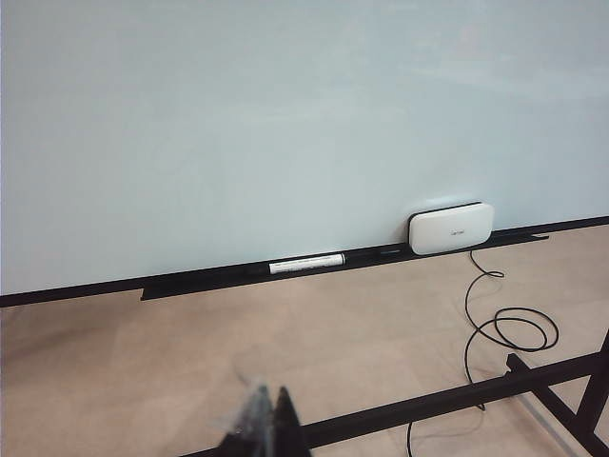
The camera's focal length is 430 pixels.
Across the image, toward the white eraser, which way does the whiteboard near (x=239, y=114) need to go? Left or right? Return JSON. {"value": "right"}
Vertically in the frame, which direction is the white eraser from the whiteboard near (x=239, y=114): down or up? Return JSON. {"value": "down"}
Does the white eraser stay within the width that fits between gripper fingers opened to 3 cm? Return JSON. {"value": false}
